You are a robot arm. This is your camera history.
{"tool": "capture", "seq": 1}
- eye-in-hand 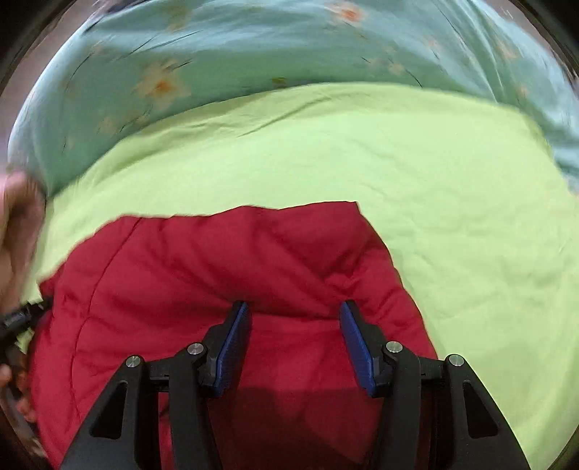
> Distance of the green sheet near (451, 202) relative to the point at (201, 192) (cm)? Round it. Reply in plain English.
Straight-line distance, the point at (201, 192) to the green sheet near (451, 202): 28 cm.
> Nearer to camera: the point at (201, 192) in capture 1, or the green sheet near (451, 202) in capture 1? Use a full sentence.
Measured from the camera, the closer of the point at (201, 192) in capture 1 and the green sheet near (451, 202) in capture 1 is the green sheet near (451, 202) in capture 1.
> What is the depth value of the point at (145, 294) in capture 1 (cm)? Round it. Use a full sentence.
Seen from the camera, the point at (145, 294) in capture 1 lies at a depth of 12 cm.
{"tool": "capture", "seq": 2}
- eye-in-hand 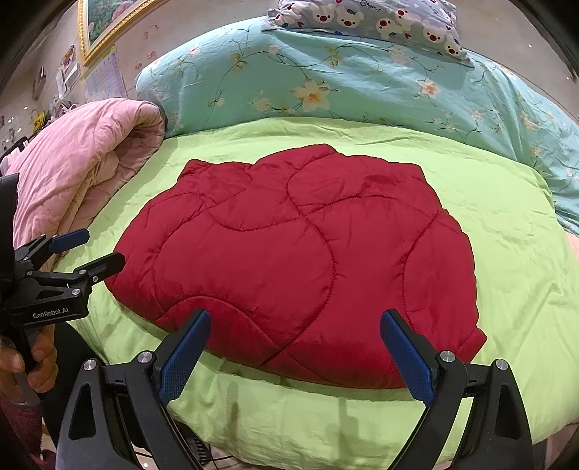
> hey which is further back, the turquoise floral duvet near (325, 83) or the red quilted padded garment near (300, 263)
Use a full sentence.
Looking at the turquoise floral duvet near (325, 83) and the red quilted padded garment near (300, 263), the one further back is the turquoise floral duvet.
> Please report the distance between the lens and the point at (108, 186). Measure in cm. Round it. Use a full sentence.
Seen from the camera, the point at (108, 186) lies at a depth of 51 cm.
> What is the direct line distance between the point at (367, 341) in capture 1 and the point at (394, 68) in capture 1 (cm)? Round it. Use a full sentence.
The real-world distance between the point at (367, 341) in capture 1 and the point at (394, 68) in capture 1 is approximately 40 cm.
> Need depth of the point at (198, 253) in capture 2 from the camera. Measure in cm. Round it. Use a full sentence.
The camera is separated from the point at (198, 253) in capture 2 by 21 cm.
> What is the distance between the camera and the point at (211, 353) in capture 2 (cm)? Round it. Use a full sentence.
The point at (211, 353) in capture 2 lies at roughly 23 cm from the camera.
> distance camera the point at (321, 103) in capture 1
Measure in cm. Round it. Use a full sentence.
Relative to the camera, the point at (321, 103) in capture 1 sits at a depth of 28 cm.
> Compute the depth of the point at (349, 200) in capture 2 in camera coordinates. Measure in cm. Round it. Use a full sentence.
The distance between the lens and the point at (349, 200) in capture 2 is 23 cm.
